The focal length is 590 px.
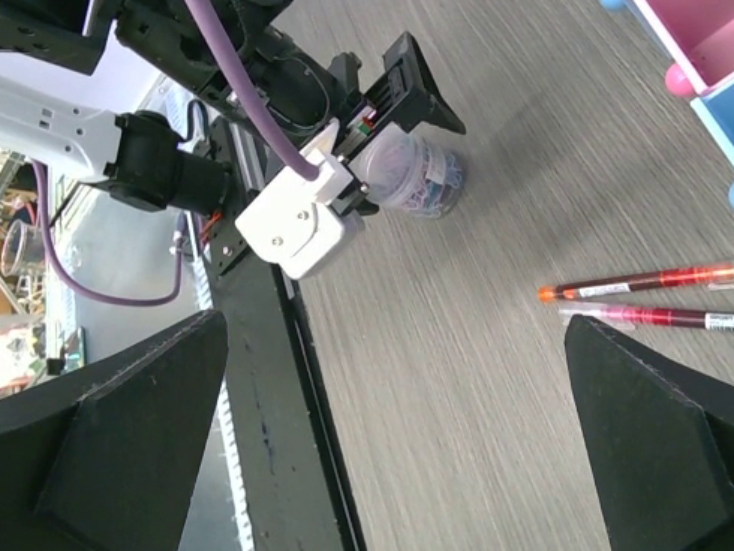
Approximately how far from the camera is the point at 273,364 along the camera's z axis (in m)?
0.556

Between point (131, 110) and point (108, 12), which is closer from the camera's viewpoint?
point (108, 12)

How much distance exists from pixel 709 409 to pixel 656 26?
0.242m

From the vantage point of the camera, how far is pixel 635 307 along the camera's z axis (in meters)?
0.318

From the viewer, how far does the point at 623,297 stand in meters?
0.331

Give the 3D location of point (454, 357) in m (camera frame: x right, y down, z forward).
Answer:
(0.062, 0.057, 0.410)

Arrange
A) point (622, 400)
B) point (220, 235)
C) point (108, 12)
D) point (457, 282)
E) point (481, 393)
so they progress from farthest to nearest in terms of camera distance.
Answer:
point (220, 235) → point (457, 282) → point (481, 393) → point (108, 12) → point (622, 400)

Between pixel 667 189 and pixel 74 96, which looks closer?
pixel 667 189

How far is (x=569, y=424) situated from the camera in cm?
34.1

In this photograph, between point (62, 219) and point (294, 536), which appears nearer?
point (294, 536)

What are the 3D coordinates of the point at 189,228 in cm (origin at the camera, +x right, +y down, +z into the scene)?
(-21.5, -5.8, 72.5)

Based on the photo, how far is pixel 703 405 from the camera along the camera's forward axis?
3.31 inches

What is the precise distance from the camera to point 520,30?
41.6cm

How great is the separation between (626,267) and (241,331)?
38.7 cm

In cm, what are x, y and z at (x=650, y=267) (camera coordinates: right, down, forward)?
(16.1, -0.5, 32.2)

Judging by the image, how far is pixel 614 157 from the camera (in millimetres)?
347

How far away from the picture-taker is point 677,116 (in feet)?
1.062

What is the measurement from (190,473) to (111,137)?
0.492 m

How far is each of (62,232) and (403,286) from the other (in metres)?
0.858

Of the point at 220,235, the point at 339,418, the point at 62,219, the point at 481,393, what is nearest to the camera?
the point at 481,393

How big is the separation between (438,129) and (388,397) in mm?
212

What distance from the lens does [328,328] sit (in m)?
0.512

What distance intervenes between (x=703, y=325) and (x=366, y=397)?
0.256 meters
